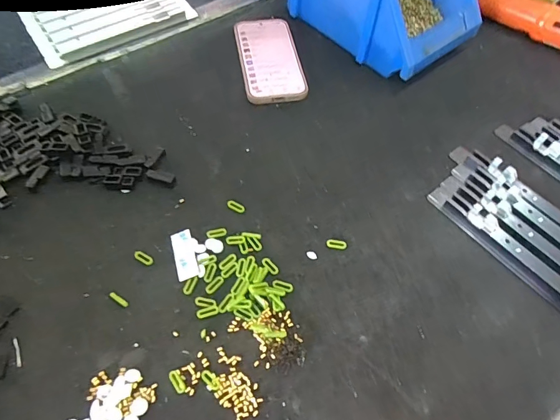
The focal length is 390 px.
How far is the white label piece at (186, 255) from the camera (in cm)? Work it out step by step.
Edges: (182, 230), (190, 278)
Physical size across the line of sight ≈ 4.7 cm
Apparent size = √((190 - 182)² + (278 - 230)²) = 49 px
Distance = focal length × physical size / apparent size = 390 × 4.7 / 49 = 37.4 cm
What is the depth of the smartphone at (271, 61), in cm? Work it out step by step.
Edges: (263, 19), (279, 102)
Physical size across the line of sight ≈ 11.6 cm
Apparent size = √((279 - 263)² + (102 - 19)²) = 85 px
Distance = focal length × physical size / apparent size = 390 × 11.6 / 85 = 53.2 cm
